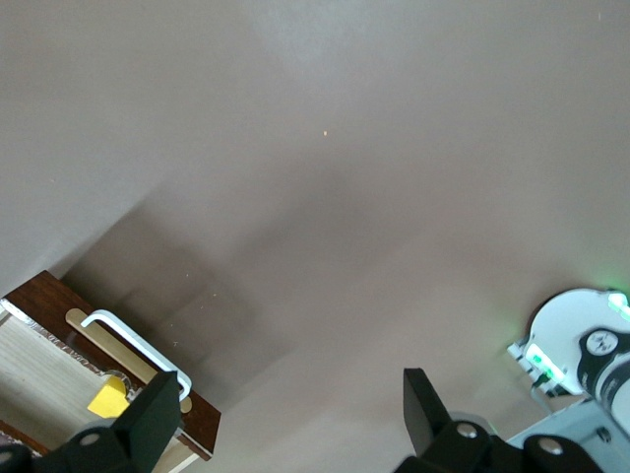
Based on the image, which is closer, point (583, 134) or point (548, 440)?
point (548, 440)

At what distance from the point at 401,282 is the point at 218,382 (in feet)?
1.266

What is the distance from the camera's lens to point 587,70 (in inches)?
20.56

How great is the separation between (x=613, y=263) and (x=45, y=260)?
934 mm

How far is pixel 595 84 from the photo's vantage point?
0.529m

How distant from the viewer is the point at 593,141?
1.832 feet

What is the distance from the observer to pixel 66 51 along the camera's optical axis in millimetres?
496

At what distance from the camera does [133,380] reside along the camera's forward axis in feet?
1.579

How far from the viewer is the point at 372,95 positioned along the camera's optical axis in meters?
0.527

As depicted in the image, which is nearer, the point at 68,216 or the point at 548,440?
the point at 548,440

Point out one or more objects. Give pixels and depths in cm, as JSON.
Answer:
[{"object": "handle", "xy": [132, 340], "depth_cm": 48.2}]

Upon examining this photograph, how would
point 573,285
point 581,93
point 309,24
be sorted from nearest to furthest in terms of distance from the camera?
point 309,24
point 581,93
point 573,285

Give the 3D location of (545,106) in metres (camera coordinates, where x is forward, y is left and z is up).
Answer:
(0.539, -0.326, 0.187)

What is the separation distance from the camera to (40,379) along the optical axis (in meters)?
0.531

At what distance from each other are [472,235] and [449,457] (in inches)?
22.15

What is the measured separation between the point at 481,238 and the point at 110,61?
600mm

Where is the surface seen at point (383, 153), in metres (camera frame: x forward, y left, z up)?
(0.557, -0.096, 0.124)

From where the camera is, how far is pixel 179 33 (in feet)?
1.615
